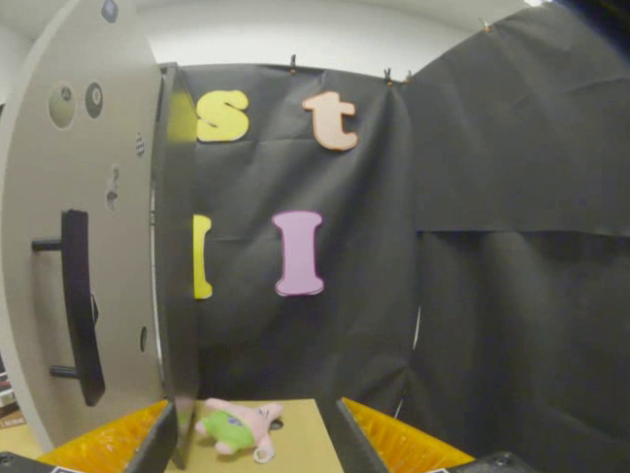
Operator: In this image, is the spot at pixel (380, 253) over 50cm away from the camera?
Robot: yep
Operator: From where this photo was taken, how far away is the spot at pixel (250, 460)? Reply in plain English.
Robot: Measured from the camera, the spot at pixel (250, 460) is 53.7cm away.
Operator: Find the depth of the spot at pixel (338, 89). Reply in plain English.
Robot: The range from the camera to the spot at pixel (338, 89) is 114.0cm.
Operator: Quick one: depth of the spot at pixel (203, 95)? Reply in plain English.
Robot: The distance from the camera to the spot at pixel (203, 95) is 102.1cm.
